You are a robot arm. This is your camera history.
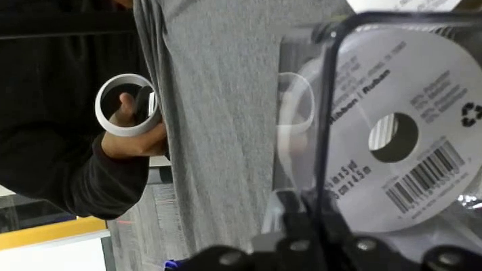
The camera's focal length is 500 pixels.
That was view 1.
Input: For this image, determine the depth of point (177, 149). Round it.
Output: approx. 61 cm
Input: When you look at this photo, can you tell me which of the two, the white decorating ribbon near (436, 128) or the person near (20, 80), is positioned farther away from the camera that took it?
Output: the person
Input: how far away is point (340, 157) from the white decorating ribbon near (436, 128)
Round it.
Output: approx. 4 cm
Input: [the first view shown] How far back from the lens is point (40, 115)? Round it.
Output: approx. 103 cm
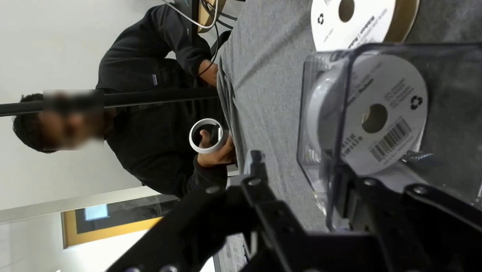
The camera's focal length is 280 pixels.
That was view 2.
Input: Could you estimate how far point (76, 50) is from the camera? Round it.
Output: approx. 129 cm
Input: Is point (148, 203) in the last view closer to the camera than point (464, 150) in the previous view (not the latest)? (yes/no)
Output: no
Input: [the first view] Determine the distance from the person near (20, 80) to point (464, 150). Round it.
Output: approx. 99 cm
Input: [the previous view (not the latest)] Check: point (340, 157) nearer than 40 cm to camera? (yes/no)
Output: yes
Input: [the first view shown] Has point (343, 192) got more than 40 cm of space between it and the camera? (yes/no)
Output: no
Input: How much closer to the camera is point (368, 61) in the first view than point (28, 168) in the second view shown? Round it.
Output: 100 cm
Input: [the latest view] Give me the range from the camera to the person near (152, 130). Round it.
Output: approx. 108 cm
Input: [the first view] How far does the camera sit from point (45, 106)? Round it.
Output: approx. 104 cm
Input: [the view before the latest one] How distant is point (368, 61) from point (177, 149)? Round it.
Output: approx. 44 cm
